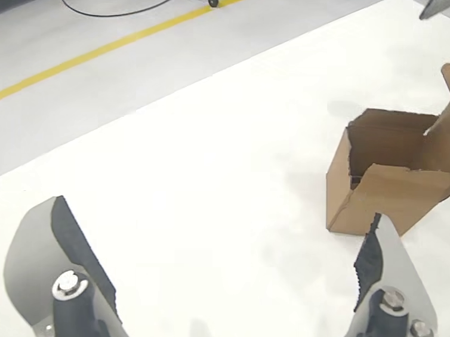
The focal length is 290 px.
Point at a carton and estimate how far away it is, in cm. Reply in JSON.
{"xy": [395, 155], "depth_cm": 30.4}
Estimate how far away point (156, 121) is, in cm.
41.5
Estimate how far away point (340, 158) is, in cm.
29.6
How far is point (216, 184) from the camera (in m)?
0.35
